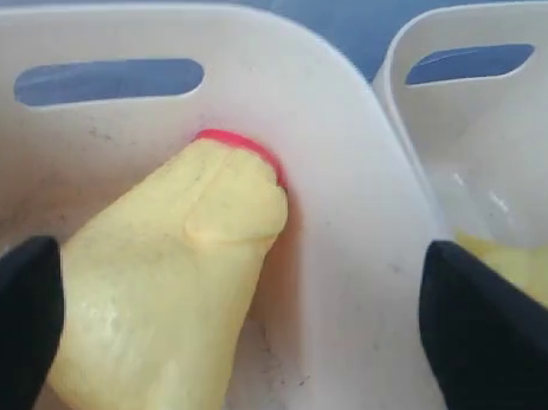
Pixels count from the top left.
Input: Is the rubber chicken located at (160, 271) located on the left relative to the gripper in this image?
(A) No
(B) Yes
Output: B
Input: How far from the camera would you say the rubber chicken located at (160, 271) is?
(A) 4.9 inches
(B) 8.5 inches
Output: B
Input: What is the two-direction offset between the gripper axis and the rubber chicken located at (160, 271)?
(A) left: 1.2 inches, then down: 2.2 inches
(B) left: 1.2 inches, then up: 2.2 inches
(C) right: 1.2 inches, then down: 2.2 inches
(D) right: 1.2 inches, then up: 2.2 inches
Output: A
